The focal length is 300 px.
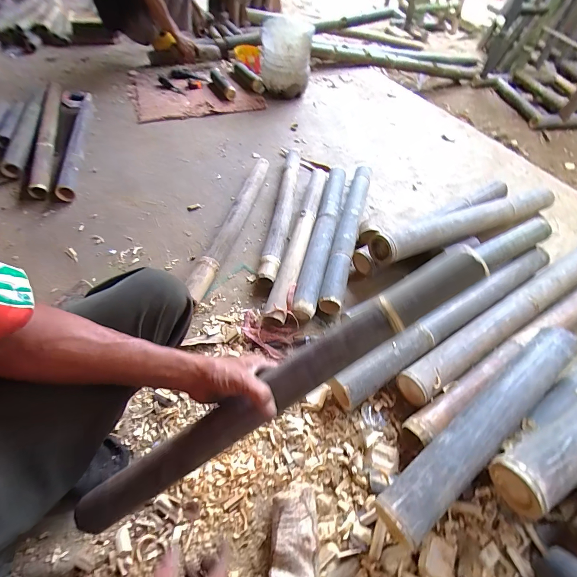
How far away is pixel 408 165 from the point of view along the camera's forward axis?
1.249 meters

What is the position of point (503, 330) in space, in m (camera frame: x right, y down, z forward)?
(0.504, 0.098, 0.714)

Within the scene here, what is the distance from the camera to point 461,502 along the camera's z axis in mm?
529

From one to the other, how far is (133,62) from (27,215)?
3.946 feet

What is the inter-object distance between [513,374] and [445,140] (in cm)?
117.4

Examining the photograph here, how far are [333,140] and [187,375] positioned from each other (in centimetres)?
122.0

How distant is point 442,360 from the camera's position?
25.20 inches

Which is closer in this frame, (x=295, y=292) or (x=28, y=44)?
(x=295, y=292)

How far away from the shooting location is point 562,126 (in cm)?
183.8

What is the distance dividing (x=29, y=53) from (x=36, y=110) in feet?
3.029

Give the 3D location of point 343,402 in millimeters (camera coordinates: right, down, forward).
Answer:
(115, 237, 633)

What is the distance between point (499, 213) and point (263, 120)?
1.049 meters

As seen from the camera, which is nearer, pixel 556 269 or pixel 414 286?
pixel 414 286

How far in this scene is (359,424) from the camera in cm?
62.3

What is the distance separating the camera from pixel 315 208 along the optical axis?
0.975m

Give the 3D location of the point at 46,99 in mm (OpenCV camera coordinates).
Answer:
(-1108, -864, 1392)

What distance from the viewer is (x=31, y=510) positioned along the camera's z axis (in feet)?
1.126

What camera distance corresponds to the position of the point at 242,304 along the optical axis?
0.790 m

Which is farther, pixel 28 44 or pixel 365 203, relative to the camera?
pixel 28 44

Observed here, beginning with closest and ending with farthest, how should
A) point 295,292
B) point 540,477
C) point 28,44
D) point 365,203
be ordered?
point 540,477
point 295,292
point 365,203
point 28,44

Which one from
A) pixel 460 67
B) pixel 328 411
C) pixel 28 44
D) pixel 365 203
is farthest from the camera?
pixel 460 67

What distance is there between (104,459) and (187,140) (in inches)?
44.89

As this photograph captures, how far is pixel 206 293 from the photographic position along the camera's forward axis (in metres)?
0.806
